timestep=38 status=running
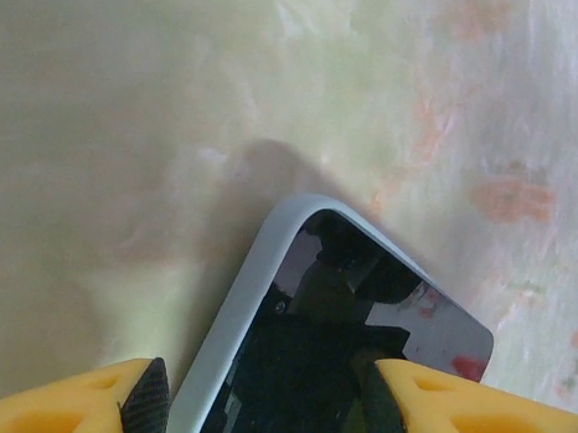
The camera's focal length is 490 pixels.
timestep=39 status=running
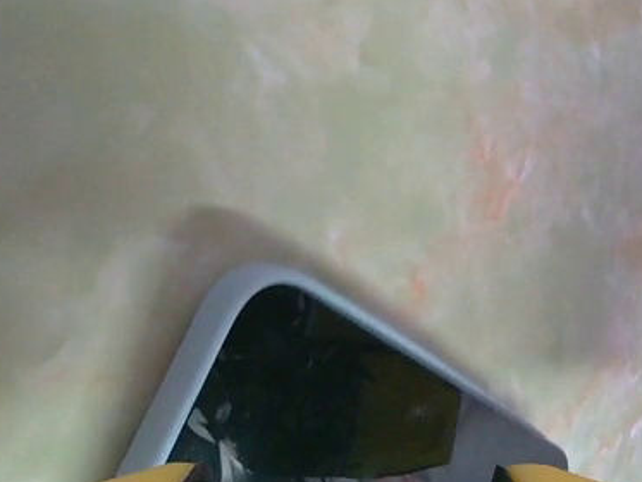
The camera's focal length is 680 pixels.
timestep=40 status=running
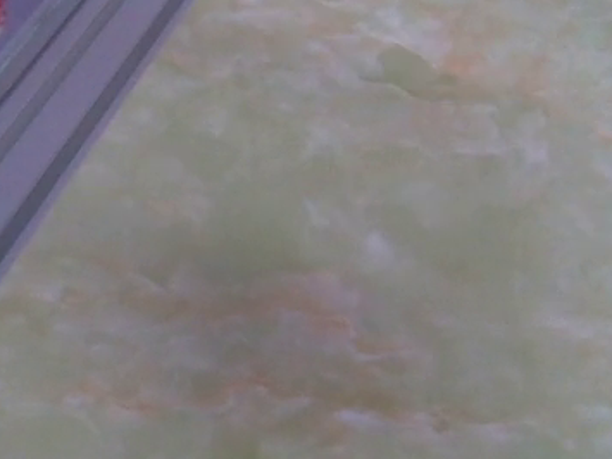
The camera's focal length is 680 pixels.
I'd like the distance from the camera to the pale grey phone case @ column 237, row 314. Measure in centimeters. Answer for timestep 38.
Approximately 11.3 centimetres.
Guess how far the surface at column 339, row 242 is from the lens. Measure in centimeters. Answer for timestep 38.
Roughly 13.2 centimetres.
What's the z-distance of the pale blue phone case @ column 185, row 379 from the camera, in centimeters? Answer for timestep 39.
Maybe 12.6 centimetres.
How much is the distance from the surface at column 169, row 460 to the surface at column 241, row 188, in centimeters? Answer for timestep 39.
Roughly 5.5 centimetres in a straight line.
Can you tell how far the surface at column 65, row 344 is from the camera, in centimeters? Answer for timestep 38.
It's 9.1 centimetres away.
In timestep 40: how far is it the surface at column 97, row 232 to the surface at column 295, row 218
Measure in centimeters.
About 8.1 centimetres.
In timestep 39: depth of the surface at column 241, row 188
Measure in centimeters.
Somewhere near 14.0 centimetres.
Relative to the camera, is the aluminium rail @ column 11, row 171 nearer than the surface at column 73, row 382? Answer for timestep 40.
nope
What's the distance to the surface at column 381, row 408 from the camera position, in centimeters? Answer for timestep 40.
It's 23.9 centimetres away.
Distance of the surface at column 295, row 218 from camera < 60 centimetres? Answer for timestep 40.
yep
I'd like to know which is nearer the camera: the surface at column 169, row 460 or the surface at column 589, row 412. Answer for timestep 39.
That's the surface at column 169, row 460.
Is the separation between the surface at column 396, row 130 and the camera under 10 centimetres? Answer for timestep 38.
nope
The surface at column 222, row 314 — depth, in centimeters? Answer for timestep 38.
Roughly 11.5 centimetres from the viewpoint.
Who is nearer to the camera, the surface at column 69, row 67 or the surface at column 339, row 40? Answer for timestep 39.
Closer: the surface at column 69, row 67
